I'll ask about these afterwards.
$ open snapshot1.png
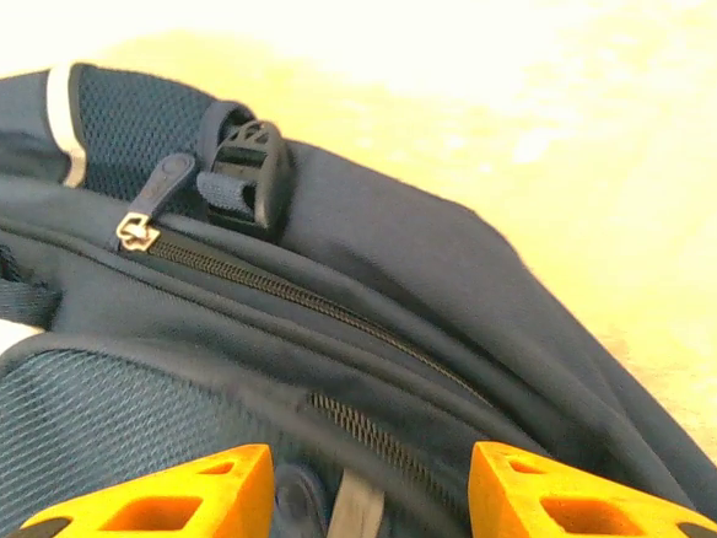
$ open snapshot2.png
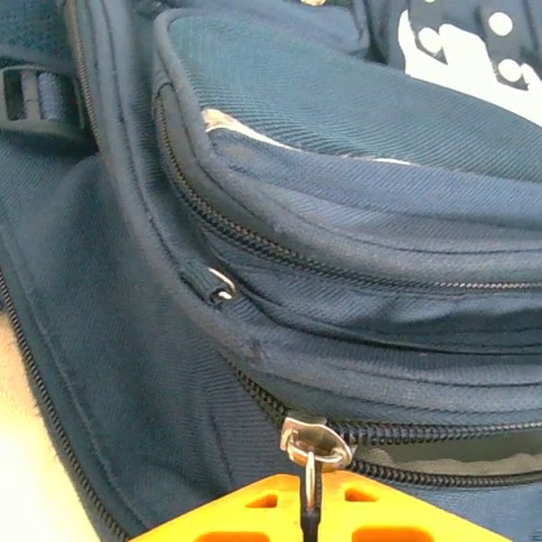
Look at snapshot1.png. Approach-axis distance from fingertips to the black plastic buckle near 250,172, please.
About 3.4 in.
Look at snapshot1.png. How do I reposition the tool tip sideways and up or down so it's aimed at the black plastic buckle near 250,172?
1.6 in left; 1.5 in up.
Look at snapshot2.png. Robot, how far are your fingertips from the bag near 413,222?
About 2.4 in.
